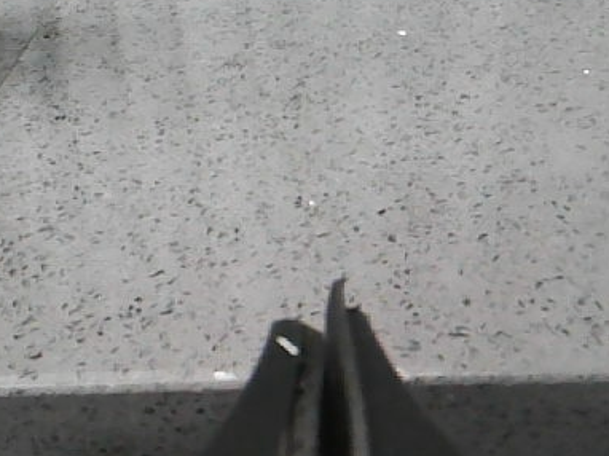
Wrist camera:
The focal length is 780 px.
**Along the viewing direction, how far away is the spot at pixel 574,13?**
11.9 inches

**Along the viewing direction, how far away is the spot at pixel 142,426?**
7.2 inches

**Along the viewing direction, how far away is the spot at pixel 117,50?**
11.9 inches

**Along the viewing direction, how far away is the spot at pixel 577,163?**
9.0 inches

